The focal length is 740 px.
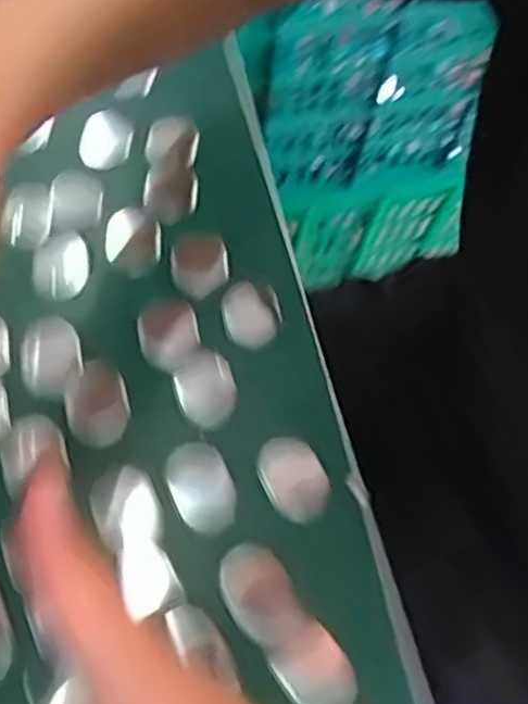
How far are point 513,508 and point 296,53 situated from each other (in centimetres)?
42.0

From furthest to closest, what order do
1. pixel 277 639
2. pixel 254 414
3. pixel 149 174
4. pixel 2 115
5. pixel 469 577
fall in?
pixel 469 577 > pixel 149 174 > pixel 254 414 > pixel 277 639 > pixel 2 115

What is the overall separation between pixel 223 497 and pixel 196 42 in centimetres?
21.0

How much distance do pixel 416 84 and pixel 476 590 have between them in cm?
48.8

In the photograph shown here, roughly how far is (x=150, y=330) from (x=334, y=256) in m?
0.64

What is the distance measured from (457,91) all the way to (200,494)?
0.58 m

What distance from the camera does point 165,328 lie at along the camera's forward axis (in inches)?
15.43

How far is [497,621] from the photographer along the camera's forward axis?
48.1 centimetres

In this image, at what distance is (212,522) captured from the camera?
35.3 cm

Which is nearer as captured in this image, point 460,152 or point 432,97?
point 432,97

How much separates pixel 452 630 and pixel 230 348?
23.3cm

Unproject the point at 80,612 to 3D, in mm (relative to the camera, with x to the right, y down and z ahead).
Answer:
(-43, 60, 176)

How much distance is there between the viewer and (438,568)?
1.638 feet

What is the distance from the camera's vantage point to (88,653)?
0.17 metres

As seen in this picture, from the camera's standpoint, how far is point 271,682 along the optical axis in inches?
13.10

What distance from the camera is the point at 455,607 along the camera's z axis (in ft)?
1.60

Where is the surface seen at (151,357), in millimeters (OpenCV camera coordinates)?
(-59, 3, 388)

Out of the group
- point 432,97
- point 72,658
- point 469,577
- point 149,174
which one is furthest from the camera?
point 432,97

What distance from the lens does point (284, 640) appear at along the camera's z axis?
1.115 feet

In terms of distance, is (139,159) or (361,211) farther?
(361,211)

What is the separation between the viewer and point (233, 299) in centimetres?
40.2

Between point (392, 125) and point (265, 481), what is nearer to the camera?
point (265, 481)

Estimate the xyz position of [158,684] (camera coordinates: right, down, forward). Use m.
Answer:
(-0.025, 0.075, 0.175)
